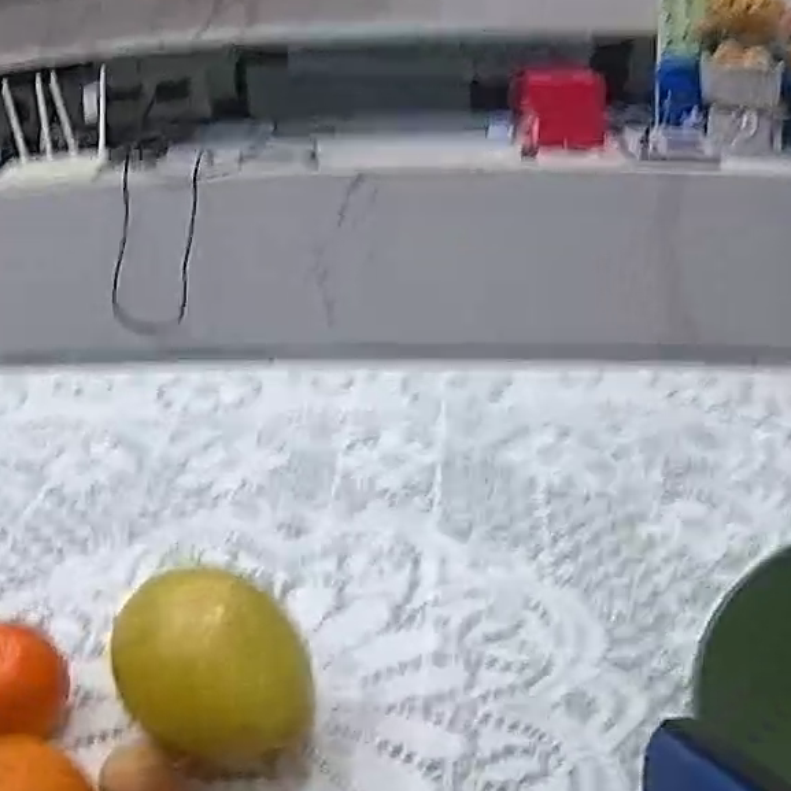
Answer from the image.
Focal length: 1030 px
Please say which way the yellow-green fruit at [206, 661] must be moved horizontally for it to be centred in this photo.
Right.
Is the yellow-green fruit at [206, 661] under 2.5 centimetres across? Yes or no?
No.
